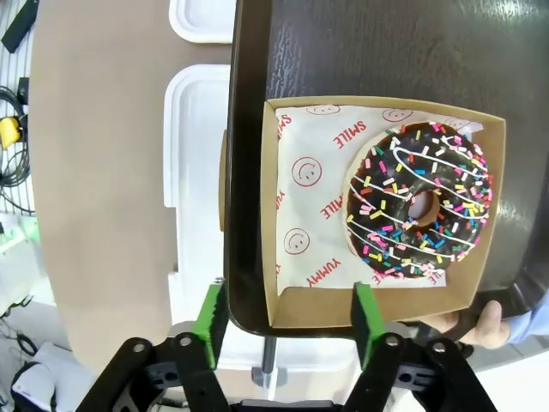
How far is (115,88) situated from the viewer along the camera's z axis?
363 mm

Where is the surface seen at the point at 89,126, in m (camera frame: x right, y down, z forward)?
(-0.264, -0.124, 0.378)

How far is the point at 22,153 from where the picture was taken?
19.93 inches

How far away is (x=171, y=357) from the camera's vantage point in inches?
3.76

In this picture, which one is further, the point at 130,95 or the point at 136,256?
the point at 136,256

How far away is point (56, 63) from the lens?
0.342 m

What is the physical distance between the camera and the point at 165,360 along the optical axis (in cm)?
9.4

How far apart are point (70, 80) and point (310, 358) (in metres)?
0.585

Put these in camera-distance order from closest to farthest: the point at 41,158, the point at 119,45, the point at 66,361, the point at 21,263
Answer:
the point at 119,45, the point at 41,158, the point at 21,263, the point at 66,361

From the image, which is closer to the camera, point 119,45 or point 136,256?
point 119,45

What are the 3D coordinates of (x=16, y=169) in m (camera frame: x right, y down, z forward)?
(-0.578, -0.098, 0.520)

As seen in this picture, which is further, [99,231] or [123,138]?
[99,231]

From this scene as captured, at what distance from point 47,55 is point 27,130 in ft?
0.762

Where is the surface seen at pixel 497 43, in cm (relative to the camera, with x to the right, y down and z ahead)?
(17.6, -13.5, 17.5)

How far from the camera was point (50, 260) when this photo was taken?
1.460 feet

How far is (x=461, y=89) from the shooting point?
0.615 feet

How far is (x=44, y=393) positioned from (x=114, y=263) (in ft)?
5.410

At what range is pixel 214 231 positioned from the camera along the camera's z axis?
425 mm

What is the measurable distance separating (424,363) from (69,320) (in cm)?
62.1

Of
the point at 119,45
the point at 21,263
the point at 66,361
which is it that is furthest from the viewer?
the point at 66,361

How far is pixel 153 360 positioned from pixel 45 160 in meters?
0.453

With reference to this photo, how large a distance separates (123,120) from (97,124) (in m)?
0.043

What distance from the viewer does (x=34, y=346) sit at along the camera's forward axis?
1.620 m
